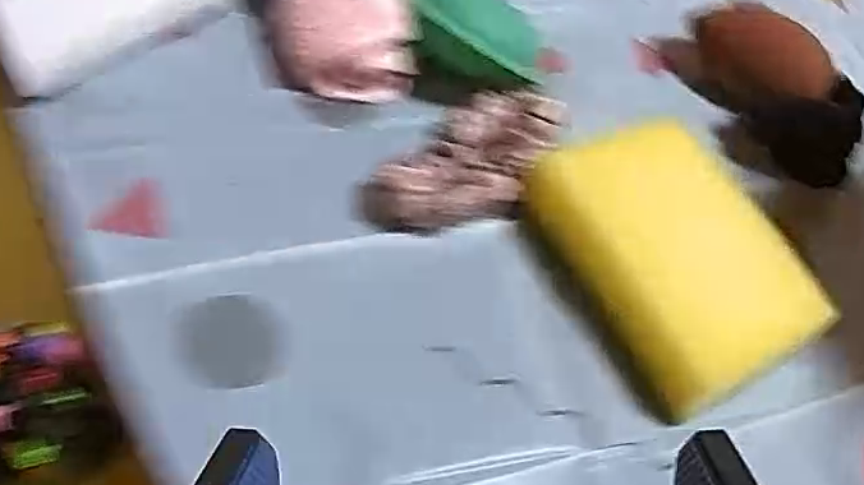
> what sideways direction should the yellow sponge move in to be centred in the image horizontally?
[A] left
[B] right
A
> Is the gripper opening of 4 cm too narrow to fit around the yellow sponge?
[A] No
[B] Yes
B
> Direction check: does moving the yellow sponge to the white block at (105,5) mean going left or right in the image?
[A] left
[B] right
A
> The green hat-shaped toy is the target. Which way does the white block at (105,5) have to move in the image to reach it, right or left?
[A] left
[B] right
B
